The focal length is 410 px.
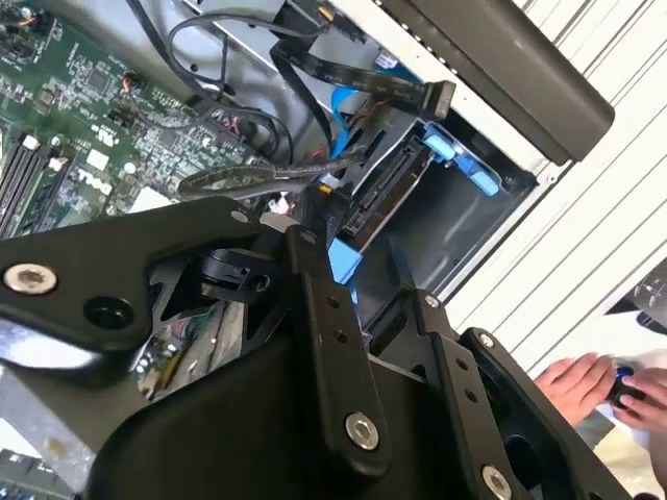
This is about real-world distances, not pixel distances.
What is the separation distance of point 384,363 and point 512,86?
14.6 cm

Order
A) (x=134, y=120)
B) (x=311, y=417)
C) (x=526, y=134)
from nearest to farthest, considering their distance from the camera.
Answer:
(x=311, y=417)
(x=526, y=134)
(x=134, y=120)

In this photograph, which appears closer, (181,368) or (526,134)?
(526,134)

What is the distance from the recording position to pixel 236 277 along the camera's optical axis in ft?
0.34

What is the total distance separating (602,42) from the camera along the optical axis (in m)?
0.33

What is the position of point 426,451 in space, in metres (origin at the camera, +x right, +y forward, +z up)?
(0.018, 0.078, -0.039)

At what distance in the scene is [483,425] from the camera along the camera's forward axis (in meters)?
0.08

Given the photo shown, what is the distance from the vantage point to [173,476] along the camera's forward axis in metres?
0.05

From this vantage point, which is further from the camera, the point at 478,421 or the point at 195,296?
the point at 195,296

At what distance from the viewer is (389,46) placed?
170 mm

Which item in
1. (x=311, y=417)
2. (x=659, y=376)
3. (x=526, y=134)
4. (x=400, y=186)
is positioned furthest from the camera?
(x=659, y=376)

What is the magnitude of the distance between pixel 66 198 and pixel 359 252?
25.2 cm

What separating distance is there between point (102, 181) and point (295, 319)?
298 millimetres

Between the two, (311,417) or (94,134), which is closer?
(311,417)

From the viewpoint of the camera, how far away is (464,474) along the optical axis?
68mm

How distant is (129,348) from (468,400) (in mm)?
65

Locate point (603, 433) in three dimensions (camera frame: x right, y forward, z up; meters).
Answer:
(0.531, 0.796, -0.362)

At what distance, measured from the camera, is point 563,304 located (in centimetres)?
43.6

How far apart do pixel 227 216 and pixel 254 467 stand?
0.06m

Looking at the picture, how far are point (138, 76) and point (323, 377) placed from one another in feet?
0.99

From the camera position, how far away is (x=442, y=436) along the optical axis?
0.08 metres

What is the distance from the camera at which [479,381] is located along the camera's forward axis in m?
0.09

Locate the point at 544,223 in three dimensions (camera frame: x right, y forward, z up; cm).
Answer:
(20.4, 39.4, 2.4)
